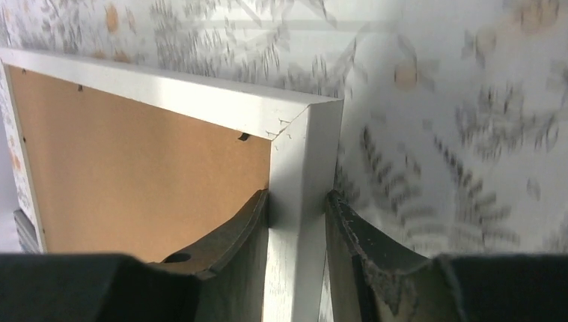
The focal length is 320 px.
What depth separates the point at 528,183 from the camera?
10.0cm

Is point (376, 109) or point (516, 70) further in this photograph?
point (376, 109)

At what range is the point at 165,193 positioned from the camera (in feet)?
0.686

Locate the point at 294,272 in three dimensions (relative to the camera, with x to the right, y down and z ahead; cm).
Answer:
(0.5, 4.9, 14.3)

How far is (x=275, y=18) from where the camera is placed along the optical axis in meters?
0.151

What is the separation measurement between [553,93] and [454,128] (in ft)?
0.096

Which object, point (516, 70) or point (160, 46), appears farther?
point (160, 46)

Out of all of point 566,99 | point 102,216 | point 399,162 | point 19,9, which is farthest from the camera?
point 19,9

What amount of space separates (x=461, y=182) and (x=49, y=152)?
394mm

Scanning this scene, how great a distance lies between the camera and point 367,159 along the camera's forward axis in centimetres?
13.7

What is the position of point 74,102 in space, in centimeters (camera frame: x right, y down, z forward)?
(-17.5, -4.9, 27.6)

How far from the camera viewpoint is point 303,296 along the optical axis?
0.499 feet

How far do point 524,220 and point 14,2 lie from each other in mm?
521

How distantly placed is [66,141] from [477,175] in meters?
0.334

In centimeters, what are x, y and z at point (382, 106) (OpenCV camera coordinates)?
(3.9, -2.2, 12.7)

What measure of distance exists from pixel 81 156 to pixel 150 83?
0.151m

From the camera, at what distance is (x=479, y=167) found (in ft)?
0.358

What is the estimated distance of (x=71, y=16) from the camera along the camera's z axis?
0.295 m

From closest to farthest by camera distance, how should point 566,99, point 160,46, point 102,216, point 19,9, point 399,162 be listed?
point 566,99 < point 399,162 < point 160,46 < point 102,216 < point 19,9

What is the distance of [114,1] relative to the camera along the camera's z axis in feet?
0.791

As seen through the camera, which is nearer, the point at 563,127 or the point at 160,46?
the point at 563,127

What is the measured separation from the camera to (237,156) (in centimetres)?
15.8

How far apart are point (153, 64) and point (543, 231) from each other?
0.233 m
